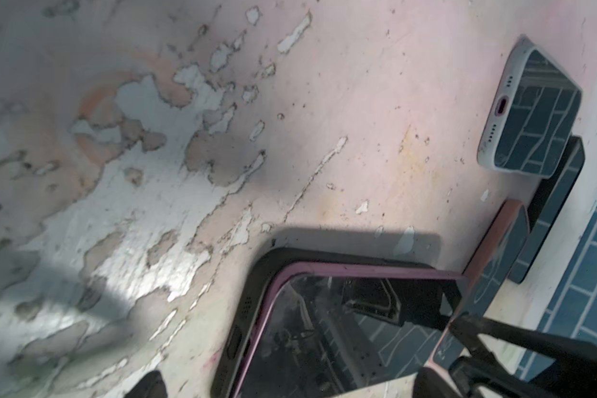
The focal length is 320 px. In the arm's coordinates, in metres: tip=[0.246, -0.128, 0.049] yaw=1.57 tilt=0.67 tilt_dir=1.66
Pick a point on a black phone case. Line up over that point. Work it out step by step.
Black phone case: at (268, 267)
Where the gripper would land: (221, 307)
Gap right in the image ~ 0.018 m
Gap up in the image ~ 0.012 m
Image right, in the arm's axes = (cos(yaw), sin(yaw)) = (cos(1.57), sin(1.57)) = (0.001, 1.000)
Image up, in the arm's axes = (-sin(yaw), cos(yaw)) = (-1.000, 0.001)
Move = gap right * image right + gap up * image up = 0.018 * (0.001, 1.000) + 0.012 * (-1.000, 0.001) = (-0.012, 0.018) m
Goal = tip + move = (0.246, -0.128) + (-0.012, 0.018) = (0.234, -0.110) m
Length of the move = sqrt((-0.012)**2 + 0.018**2) = 0.022 m
Already lined up (within 0.02 m)? 0.022 >= 0.02, so no
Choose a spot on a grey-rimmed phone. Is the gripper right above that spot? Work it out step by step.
Grey-rimmed phone: at (537, 117)
Where the gripper would land: (221, 307)
Gap right in the image ~ 0.244 m
Gap up in the image ~ 0.041 m
Image right, in the arm's axes = (cos(yaw), sin(yaw)) = (cos(1.57), sin(1.57)) = (0.001, 1.000)
Image up, in the arm's axes = (-sin(yaw), cos(yaw)) = (-1.000, 0.001)
Move = gap right * image right + gap up * image up = 0.244 * (0.001, 1.000) + 0.041 * (-1.000, 0.001) = (-0.041, 0.244) m
Goal = tip + move = (0.246, -0.128) + (-0.041, 0.244) = (0.205, 0.116) m
Length of the move = sqrt((-0.041)**2 + 0.244**2) = 0.247 m
Lined up (within 0.02 m)? 0.247 >= 0.02, so no
